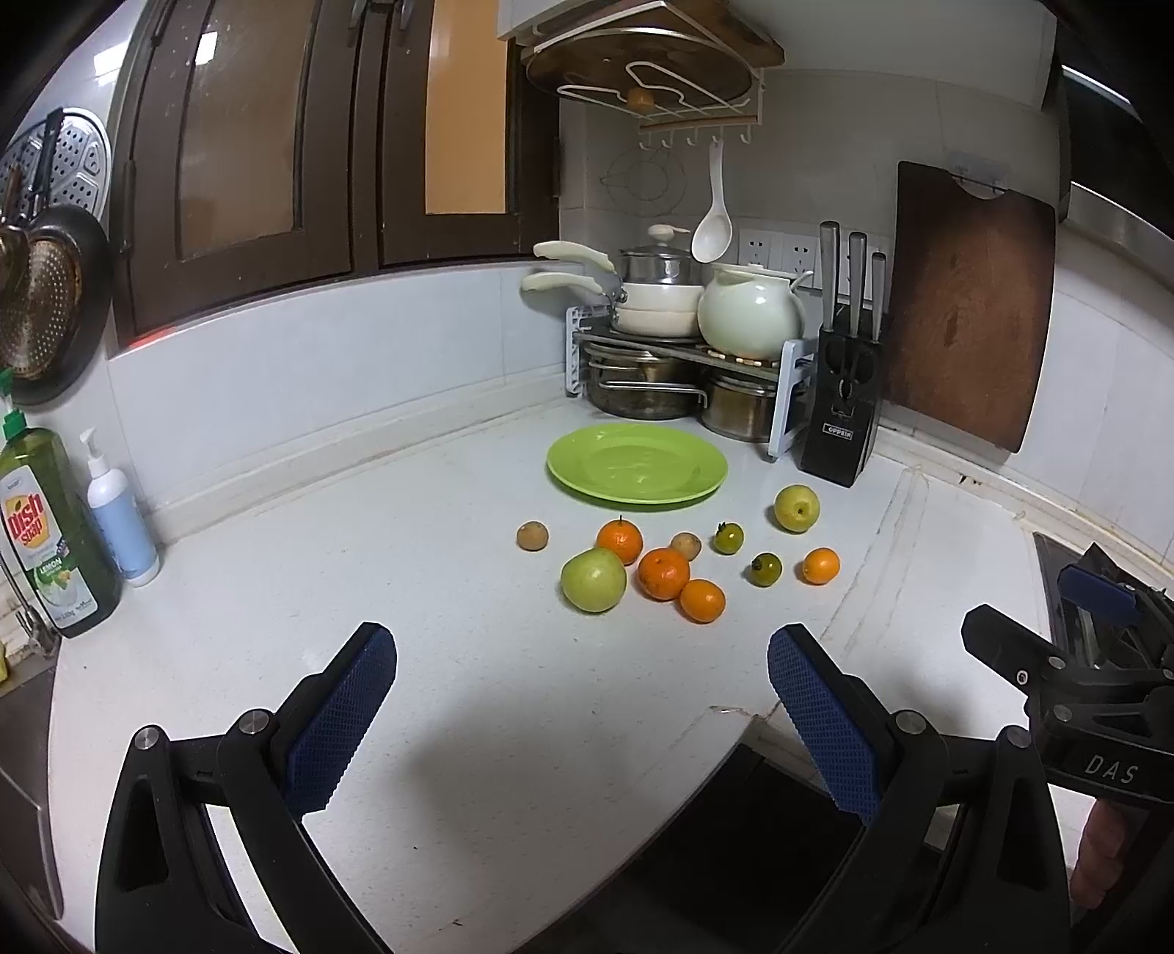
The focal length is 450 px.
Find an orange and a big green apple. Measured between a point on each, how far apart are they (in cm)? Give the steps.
Orange: pixel (664, 573), depth ≈ 34.4 cm
Big green apple: pixel (594, 579), depth ≈ 32.6 cm
Difference across the image ≈ 5.5 cm
Depth difference = 34.4 − 32.6 = 1.8 cm
Straight-line distance = √(difference across the image² + depth difference²) = √(5.5² + 1.8²) = 5.8 cm
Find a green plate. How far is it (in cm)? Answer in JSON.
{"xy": [636, 466], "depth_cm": 56.7}
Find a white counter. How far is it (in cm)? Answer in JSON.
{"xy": [412, 587], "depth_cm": 36.7}
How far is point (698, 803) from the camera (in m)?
0.224
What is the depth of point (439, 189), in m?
0.578
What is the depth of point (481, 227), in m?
0.651
